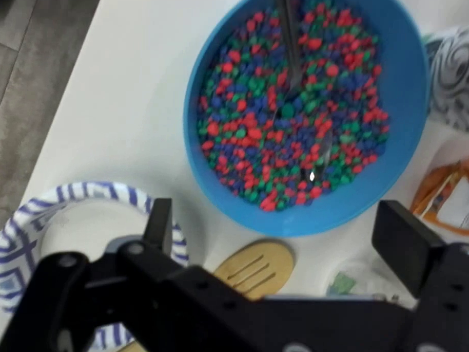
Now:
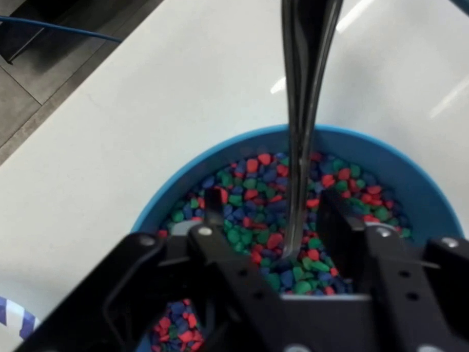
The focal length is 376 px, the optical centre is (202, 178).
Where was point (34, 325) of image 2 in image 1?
[136, 192]
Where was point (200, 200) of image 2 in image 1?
[221, 66]
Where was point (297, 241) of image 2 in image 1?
[298, 73]
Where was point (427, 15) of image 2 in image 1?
out of view
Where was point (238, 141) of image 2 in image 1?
[237, 9]
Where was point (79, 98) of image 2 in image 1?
[98, 20]
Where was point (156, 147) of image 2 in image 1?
[171, 40]
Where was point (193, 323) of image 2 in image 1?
[243, 154]
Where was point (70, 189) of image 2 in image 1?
[119, 95]
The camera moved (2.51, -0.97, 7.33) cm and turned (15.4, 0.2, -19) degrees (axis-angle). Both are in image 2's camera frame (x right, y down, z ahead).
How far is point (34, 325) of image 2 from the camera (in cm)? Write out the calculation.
Match in image 1: (136, 192)
Lens distortion: small
Corrected for the turn = (136, 192) rotated by (-15.4, -0.2, 19) degrees = (114, 271)
Shift in x = 114 - 34 = 80 px
Pixels from centre = 114 - 202 = -88 px
Depth = (focal length * move right - pixels from centre * move ahead) / shift = (376 * 2.51 - (-88) * 7.33) / 80 = (943.76 - (-645.04)) / 80 = 1588.8 / 80 = 19.9 cm
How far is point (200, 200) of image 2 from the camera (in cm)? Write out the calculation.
Match in image 1: (221, 66)
Lens distortion: small
Corrected for the turn = (221, 66) rotated by (-15.4, -0.2, 19) degrees = (237, 180)
Shift in x = 237 - 200 = 37 px
Pixels from centre = 237 - 202 = 35 px
Depth = (focal length * move right - pixels from centre * move ahead) / shift = (376 * 2.51 - 35 * 7.33) / 37 = (943.76 - 256.55) / 37 = 687.21 / 37 = 18.6 cm
